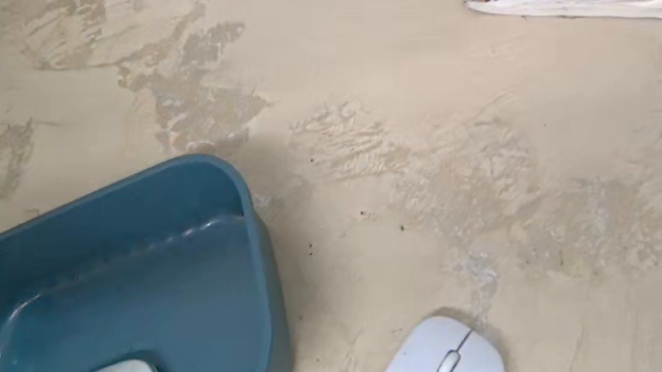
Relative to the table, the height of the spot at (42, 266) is 0.024 metres.
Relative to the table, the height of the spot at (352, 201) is 0.000 metres.
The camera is 0.355 metres above the table.
